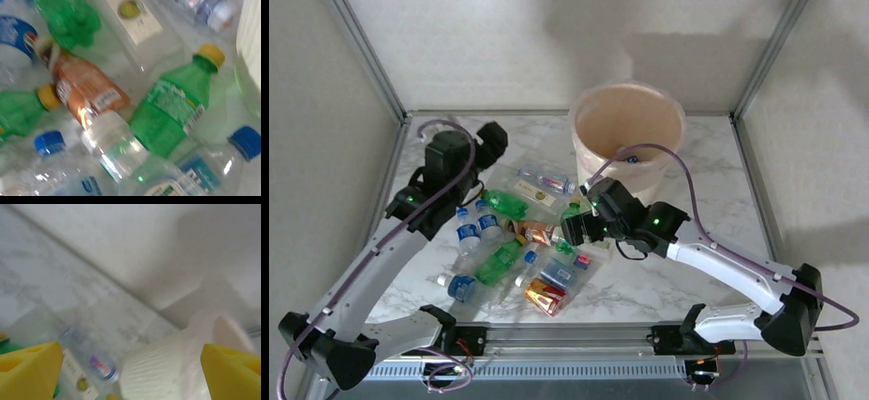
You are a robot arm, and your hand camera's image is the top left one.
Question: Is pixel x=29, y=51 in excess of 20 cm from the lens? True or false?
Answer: true

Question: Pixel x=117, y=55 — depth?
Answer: about 33.6 cm

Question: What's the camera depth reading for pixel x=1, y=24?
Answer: about 31.6 cm

